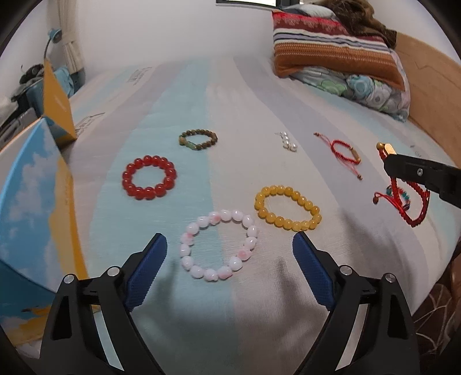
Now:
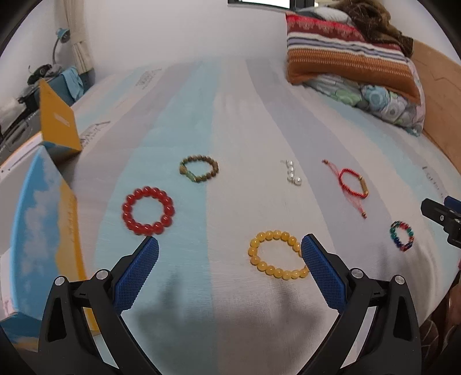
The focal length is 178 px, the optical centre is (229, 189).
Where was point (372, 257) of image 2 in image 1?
[375, 213]
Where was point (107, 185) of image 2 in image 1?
[105, 160]
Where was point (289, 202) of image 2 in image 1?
[288, 164]
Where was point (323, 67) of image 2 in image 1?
[309, 59]
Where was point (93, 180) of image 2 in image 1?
[91, 159]
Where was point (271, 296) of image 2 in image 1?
[284, 248]
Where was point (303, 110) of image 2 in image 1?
[292, 97]
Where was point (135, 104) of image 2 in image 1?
[129, 97]
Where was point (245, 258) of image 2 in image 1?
[252, 212]
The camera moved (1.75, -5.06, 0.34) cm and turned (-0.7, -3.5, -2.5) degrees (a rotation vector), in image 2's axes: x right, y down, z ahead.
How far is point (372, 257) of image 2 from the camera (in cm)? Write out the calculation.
Same point in image 1: (375, 213)
Lens distortion: too large to triangulate
Depth by eye: about 16.5 cm
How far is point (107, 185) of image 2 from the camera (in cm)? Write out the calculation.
Same point in image 1: (105, 160)
Lens distortion: too large to triangulate
Depth by eye: about 24.3 cm
